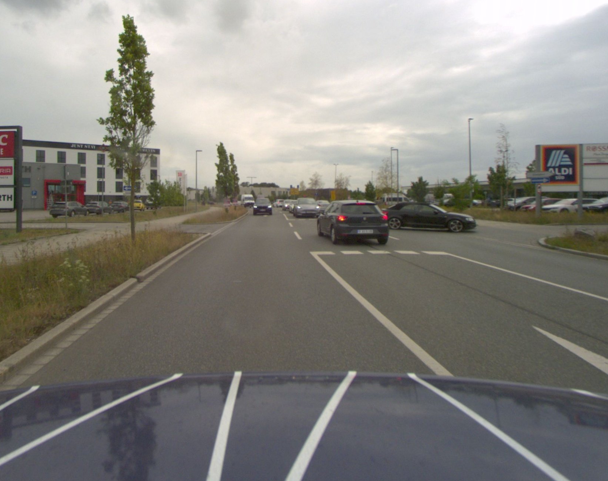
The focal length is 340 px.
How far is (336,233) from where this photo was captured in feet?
36.3

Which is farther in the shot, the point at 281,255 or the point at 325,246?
the point at 325,246

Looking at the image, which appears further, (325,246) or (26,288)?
(325,246)

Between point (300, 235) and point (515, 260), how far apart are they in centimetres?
758

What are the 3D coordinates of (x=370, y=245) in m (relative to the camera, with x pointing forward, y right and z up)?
(12.01, 2.03, -0.13)

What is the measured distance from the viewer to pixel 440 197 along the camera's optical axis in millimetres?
47891

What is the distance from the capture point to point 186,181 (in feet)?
196

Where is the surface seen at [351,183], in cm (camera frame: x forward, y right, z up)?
(6669, 821, 1098)

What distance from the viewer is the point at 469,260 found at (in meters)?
9.98

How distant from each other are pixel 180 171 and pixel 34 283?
51.8 m

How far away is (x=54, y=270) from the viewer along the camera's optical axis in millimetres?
6271

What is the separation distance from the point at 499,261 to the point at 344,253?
12.6 feet

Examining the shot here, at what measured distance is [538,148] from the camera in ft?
74.1

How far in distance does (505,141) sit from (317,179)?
5537 cm

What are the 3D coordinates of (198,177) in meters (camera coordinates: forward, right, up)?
(37.22, -12.53, 7.25)

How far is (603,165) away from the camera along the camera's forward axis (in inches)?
905

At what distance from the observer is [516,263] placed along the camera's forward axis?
9889 mm

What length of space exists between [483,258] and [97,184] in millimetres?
79690

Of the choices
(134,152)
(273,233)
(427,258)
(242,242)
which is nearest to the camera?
(134,152)

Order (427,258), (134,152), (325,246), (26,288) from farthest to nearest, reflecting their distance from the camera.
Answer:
(325,246), (427,258), (134,152), (26,288)

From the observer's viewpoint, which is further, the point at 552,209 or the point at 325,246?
the point at 552,209

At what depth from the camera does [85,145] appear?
219 ft

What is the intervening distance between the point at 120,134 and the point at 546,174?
2223 cm
